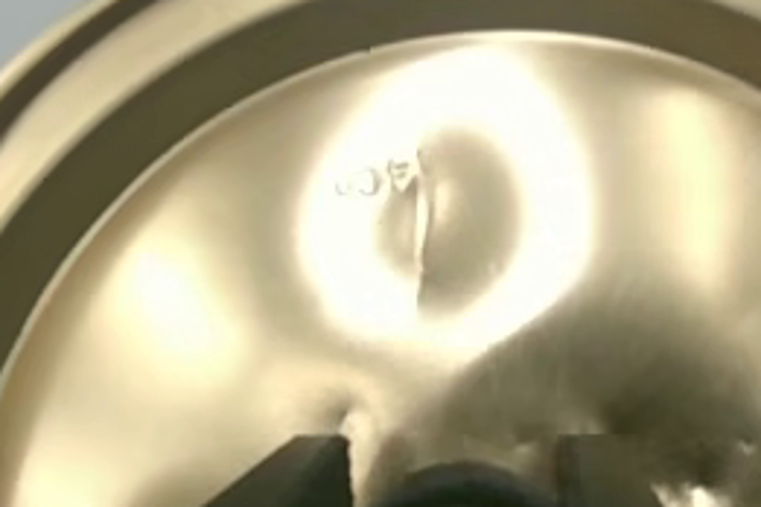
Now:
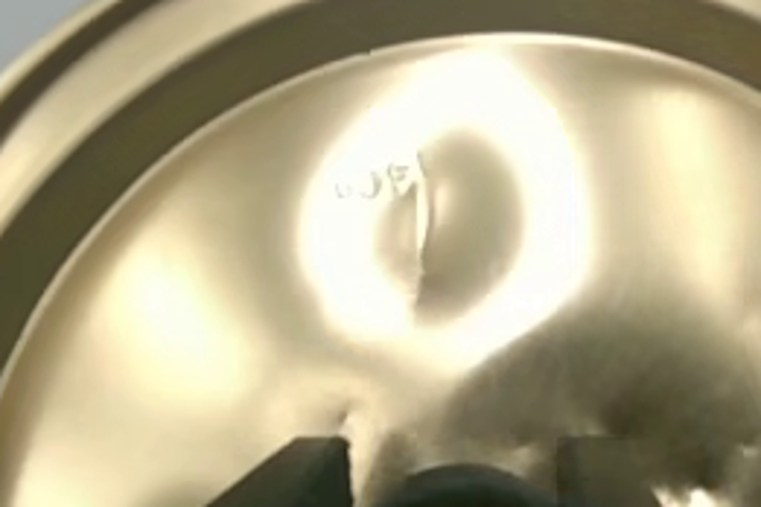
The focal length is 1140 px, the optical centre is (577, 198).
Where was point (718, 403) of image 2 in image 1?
moved
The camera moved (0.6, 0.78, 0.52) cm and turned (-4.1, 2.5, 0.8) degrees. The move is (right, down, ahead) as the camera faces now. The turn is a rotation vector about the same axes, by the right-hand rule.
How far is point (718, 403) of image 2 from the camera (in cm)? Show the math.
Same point in image 1: it moved, so can't triangulate
Depth: about 14.0 cm
